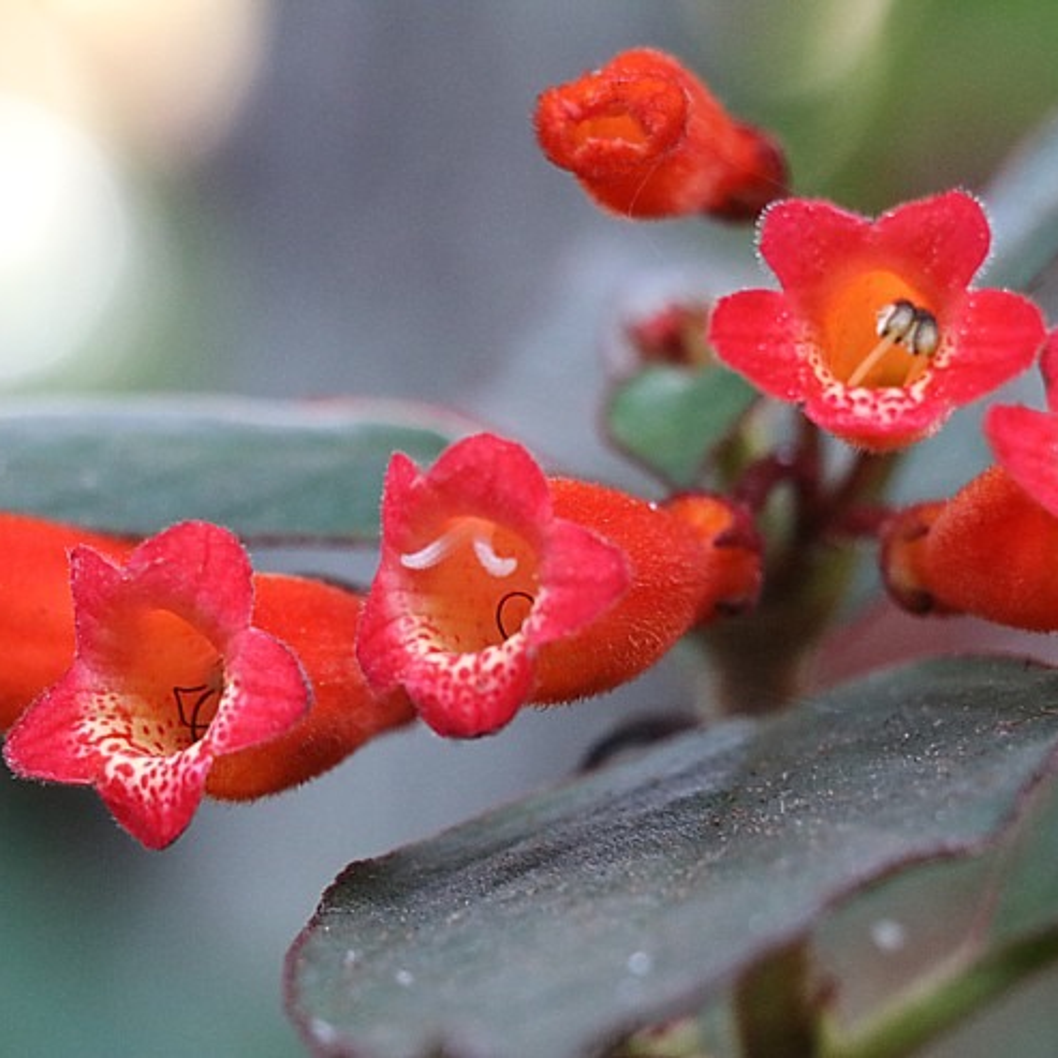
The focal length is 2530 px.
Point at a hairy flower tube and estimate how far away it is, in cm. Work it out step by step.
Location: (535, 584)
Endpoints: (363, 610), (758, 554)
Size in the image = sqrt((758 - 363)^2 + (610 - 554)^2) = 399 px
Actual size: about 2.1 cm
Depth = focal length * actual size / size in the image = 2530 * 2.1 / 399 = 13.3 cm
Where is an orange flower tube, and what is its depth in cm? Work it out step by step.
Location: (657, 142)
Endpoints: (539, 99), (786, 189)
Size in the image = sqrt((786 - 539)^2 + (189 - 99)^2) = 263 px
Actual size: about 1.6 cm
Depth = focal length * actual size / size in the image = 2530 * 1.6 / 263 = 15.4 cm
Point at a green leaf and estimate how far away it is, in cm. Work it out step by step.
Location: (677, 417)
Endpoints: (612, 441), (754, 391)
Size in the image = sqrt((754 - 612)^2 + (441 - 391)^2) = 151 px
Actual size: about 1.0 cm
Depth = focal length * actual size / size in the image = 2530 * 1.0 / 151 = 16.8 cm
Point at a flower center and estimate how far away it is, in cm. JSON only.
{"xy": [473, 584], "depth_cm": 14.0}
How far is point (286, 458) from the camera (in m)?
0.174
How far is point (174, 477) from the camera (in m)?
0.170
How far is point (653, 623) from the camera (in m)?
0.145
